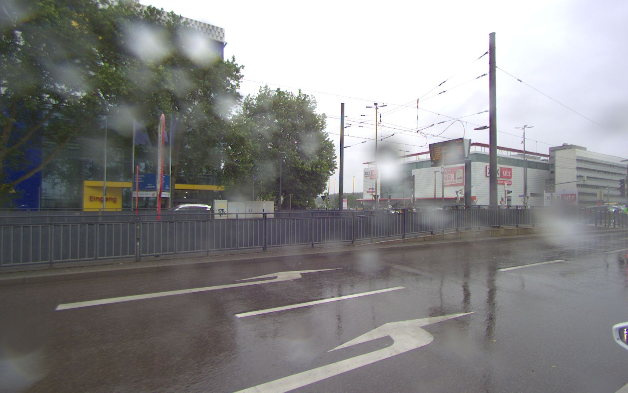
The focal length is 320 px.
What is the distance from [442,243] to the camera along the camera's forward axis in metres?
10.9

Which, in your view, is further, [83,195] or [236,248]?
[83,195]

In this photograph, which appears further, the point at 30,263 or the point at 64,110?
the point at 64,110

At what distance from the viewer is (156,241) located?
6931 mm

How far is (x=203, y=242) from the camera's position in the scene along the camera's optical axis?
24.4ft

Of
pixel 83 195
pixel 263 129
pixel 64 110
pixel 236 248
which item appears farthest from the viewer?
pixel 83 195

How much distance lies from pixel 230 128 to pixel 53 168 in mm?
29357

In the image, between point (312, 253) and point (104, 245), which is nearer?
point (104, 245)

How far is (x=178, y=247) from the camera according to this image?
23.6 feet

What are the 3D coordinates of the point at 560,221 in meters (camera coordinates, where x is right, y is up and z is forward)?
(12.69, -1.14, 16.75)

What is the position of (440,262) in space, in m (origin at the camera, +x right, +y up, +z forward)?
(4.53, -2.22, 11.75)

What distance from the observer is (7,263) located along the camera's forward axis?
5720 mm

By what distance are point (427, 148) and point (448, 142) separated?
1012 millimetres

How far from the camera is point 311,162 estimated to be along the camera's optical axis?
40590 mm

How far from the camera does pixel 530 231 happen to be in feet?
47.5

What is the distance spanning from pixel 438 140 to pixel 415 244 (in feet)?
17.7

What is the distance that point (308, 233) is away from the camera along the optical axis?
894cm

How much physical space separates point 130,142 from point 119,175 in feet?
64.7

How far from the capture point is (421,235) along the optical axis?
11074 mm

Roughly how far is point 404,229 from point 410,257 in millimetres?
958

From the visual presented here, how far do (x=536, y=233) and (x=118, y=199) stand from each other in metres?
53.4

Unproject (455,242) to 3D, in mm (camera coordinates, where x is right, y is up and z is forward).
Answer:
(4875, -1469, 11305)

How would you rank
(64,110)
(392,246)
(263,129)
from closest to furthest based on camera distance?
(392,246) < (64,110) < (263,129)
